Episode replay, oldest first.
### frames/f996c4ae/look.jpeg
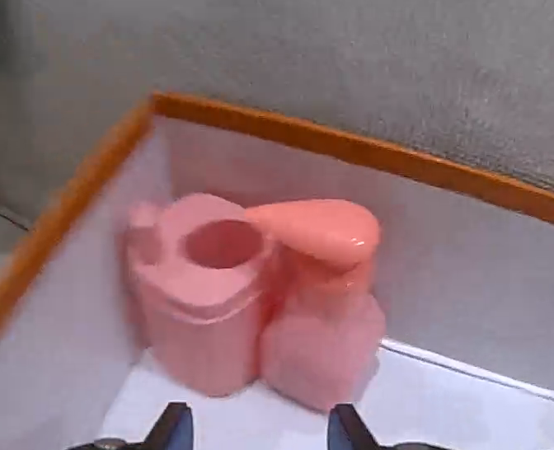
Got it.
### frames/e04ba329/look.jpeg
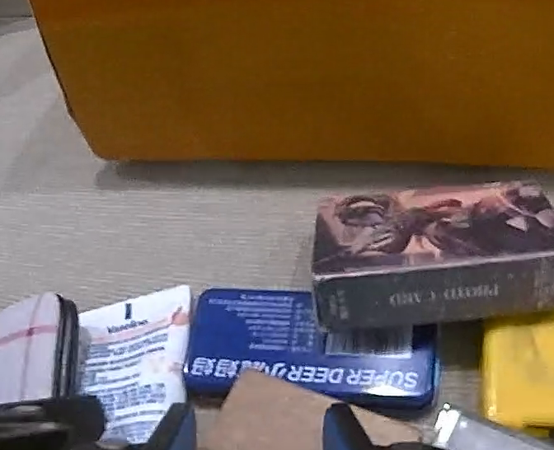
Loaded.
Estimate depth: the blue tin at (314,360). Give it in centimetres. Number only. 20.8
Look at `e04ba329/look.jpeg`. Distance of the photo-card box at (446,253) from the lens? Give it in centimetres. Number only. 19.0
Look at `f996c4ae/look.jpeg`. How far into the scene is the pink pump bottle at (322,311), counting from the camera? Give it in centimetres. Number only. 22.3
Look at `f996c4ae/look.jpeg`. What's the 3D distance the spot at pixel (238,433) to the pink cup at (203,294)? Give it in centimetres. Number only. 7.3
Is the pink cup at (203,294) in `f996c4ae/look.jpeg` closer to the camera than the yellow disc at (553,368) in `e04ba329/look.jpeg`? No.
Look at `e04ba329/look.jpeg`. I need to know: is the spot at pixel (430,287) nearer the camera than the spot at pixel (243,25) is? Yes.
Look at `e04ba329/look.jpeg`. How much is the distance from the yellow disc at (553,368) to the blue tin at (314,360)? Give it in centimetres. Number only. 8.0
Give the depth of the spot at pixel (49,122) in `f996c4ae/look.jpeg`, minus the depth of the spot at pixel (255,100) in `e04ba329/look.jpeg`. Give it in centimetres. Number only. 4.0
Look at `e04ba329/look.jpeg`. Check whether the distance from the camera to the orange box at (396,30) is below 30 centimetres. Yes.
